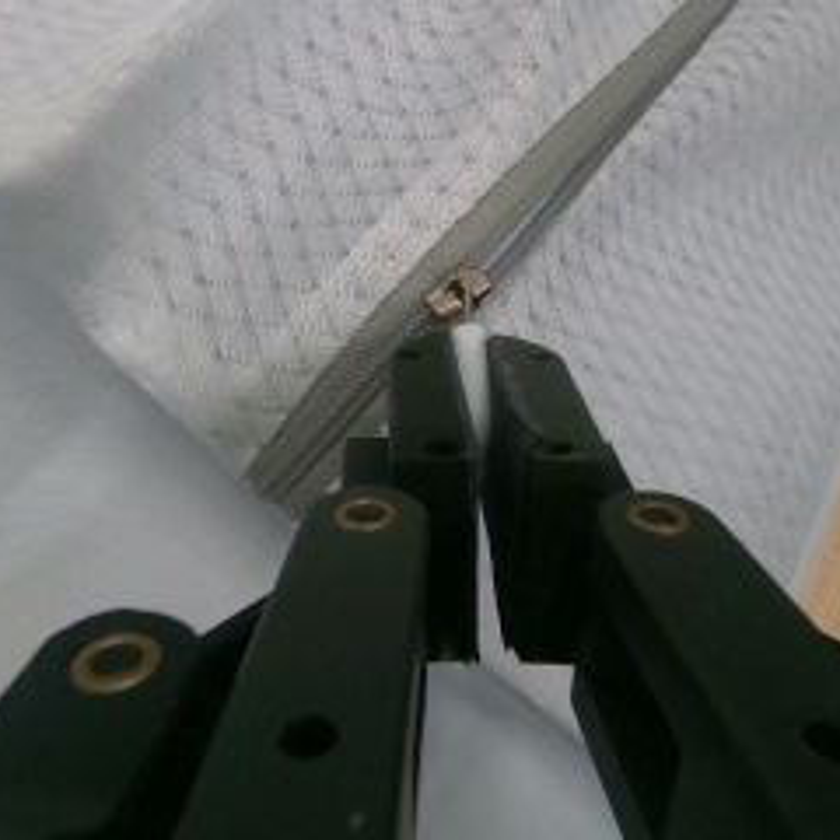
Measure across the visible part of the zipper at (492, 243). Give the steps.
Actual size ≈ 1.4 cm
Edges: (463, 218), (516, 263)
Size in pixels = √((516 - 463)² + (263 - 218)²) = 70 px
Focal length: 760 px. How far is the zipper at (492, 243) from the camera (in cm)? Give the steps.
Depth = focal length × actual size / size in pixels = 760 × 1.4 / 70 = 15.2 cm
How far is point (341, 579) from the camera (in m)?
0.068
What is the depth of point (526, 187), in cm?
15.3
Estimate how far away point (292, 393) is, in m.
0.126
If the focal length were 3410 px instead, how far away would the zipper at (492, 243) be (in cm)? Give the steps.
Depth = focal length × actual size / size in pixels = 3410 × 1.4 / 70 = 68.2 cm
